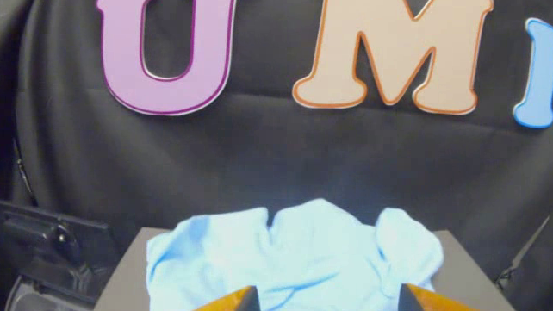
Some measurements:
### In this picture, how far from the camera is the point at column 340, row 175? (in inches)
About 19.7 inches

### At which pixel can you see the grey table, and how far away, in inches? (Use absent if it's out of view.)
column 122, row 293, 8.7 inches

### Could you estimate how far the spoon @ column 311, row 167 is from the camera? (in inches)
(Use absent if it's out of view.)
absent

